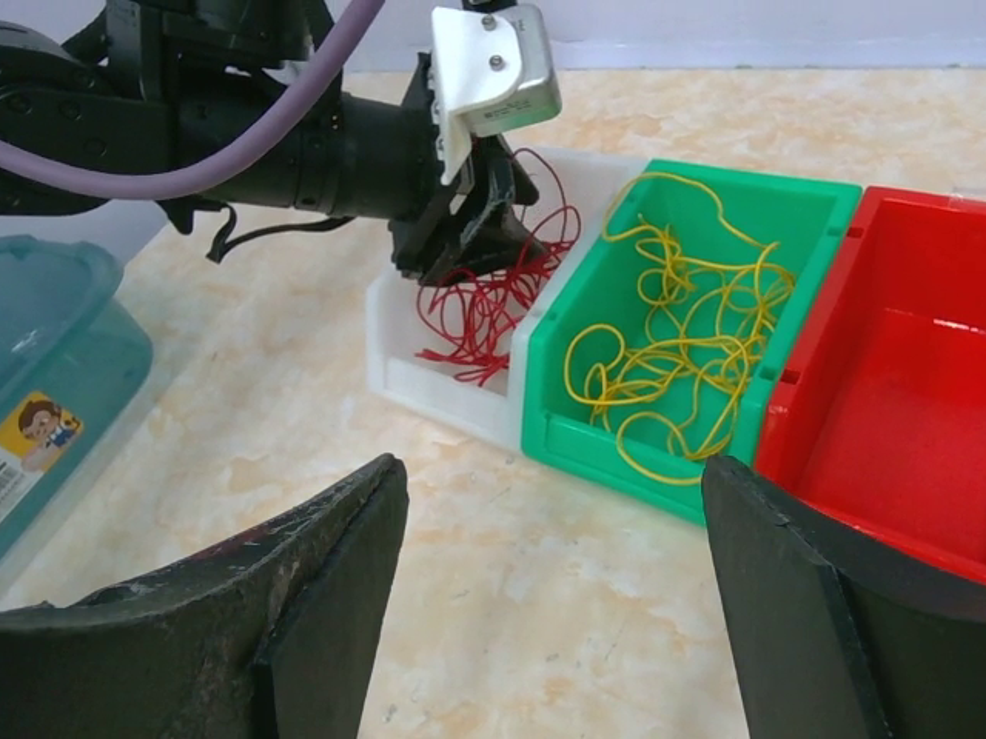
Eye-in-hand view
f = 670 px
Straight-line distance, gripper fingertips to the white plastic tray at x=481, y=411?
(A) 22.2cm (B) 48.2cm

A

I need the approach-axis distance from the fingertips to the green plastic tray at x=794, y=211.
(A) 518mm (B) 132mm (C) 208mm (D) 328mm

C

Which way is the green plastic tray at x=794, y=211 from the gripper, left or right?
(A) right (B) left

A

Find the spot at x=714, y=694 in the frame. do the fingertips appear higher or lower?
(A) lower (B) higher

B

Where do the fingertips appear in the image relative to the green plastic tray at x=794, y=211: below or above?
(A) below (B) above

A

